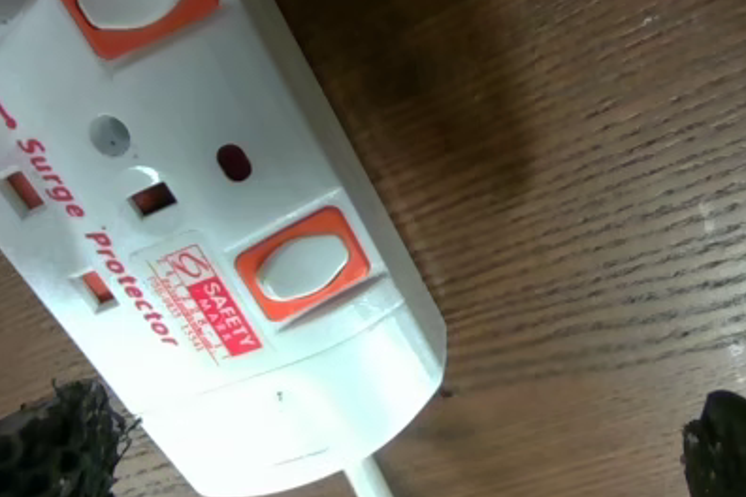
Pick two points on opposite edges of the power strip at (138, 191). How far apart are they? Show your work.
Physical size ≈ 6.8 cm
Edges: (9, 260), (322, 94)
Size in pixels = √((322 − 9)² + (260 − 94)²) = 354 px
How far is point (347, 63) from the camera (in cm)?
12.2
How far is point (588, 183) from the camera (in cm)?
12.8
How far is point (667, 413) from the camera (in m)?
0.15
